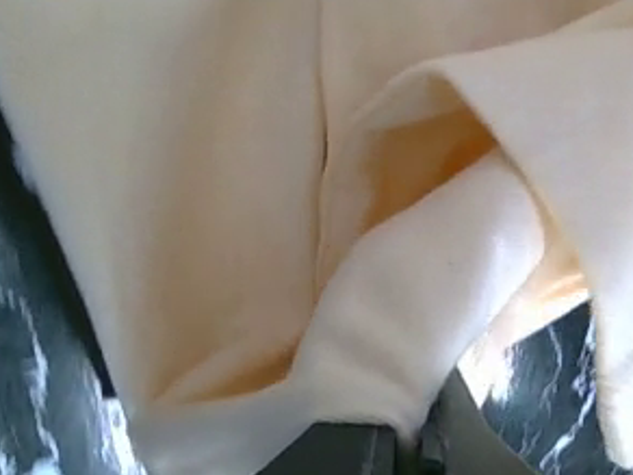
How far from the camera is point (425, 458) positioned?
94 millimetres

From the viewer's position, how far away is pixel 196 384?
0.213 meters

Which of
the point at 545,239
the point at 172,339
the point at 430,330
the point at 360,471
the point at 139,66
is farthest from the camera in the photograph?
the point at 172,339

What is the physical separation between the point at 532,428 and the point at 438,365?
0.917 feet

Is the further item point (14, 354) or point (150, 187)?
point (14, 354)

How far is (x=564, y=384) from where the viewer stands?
0.368m

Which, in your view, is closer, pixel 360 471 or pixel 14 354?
pixel 360 471

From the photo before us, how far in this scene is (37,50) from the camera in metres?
0.173

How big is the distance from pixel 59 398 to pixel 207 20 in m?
0.111

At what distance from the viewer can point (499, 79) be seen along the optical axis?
0.497ft

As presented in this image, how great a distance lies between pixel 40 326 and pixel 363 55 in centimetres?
10.4

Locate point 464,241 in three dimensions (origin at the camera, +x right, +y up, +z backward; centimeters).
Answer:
(2.3, -0.1, -13.0)

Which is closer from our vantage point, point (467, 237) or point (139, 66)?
point (467, 237)

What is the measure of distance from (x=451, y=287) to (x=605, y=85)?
0.184 ft

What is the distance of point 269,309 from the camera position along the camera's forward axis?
21.2 cm

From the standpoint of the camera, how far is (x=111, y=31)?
6.93 inches

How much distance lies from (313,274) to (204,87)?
5.3 cm

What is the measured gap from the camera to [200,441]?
19.8cm

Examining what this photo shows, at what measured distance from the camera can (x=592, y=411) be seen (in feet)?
1.293

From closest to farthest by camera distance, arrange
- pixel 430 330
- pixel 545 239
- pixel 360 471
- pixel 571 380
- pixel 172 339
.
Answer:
1. pixel 360 471
2. pixel 430 330
3. pixel 545 239
4. pixel 172 339
5. pixel 571 380

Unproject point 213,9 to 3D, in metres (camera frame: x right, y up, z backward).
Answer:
(-0.021, 0.048, -0.182)

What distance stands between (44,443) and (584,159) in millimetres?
169

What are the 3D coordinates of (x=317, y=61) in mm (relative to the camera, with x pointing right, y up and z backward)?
(1, 40, -194)
